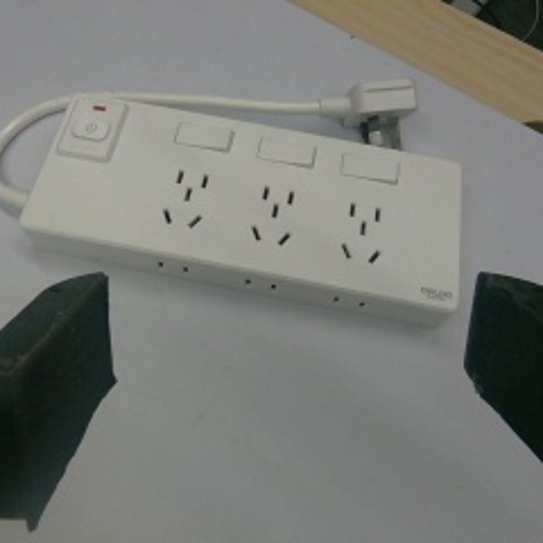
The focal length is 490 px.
### Compute the real length of the power strip at pixel x=236, y=204. Use mm.
209

